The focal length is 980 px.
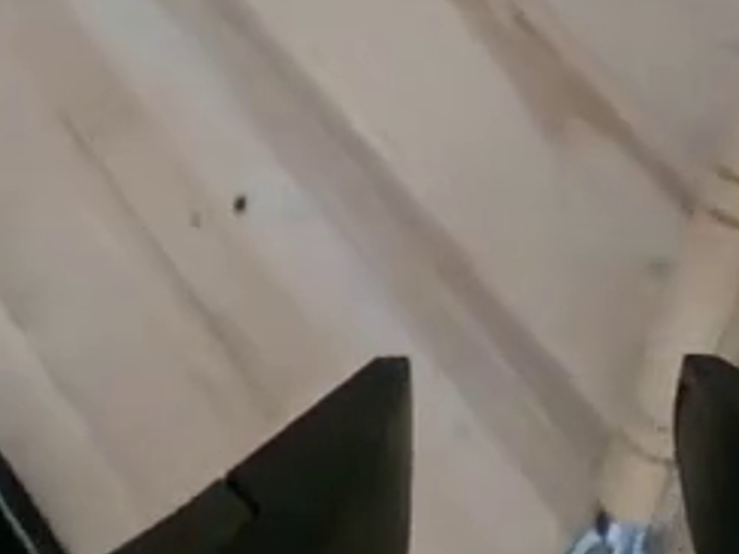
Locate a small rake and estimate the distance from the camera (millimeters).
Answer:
(719,252), 177 millimeters

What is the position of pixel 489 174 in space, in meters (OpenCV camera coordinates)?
(0.026, -0.022, 0.210)

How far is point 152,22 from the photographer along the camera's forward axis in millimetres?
260

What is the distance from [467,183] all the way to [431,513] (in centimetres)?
8.3

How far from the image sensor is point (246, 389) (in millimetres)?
269

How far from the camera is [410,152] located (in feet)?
0.73

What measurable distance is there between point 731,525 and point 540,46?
0.427 feet

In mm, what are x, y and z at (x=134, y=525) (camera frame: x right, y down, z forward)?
(-71, 76, 311)

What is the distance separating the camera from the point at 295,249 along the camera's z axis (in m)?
0.25

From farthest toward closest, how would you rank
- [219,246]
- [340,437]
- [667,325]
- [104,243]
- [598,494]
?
[104,243], [219,246], [598,494], [667,325], [340,437]

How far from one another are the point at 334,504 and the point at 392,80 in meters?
0.16

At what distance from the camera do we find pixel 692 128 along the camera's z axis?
0.18 metres

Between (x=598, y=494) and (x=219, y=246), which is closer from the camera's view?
(x=598, y=494)

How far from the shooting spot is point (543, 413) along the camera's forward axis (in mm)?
215

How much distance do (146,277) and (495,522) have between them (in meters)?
0.12

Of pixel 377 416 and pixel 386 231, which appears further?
pixel 386 231

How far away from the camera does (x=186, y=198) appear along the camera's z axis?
0.27 m

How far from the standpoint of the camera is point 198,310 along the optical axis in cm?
27.4
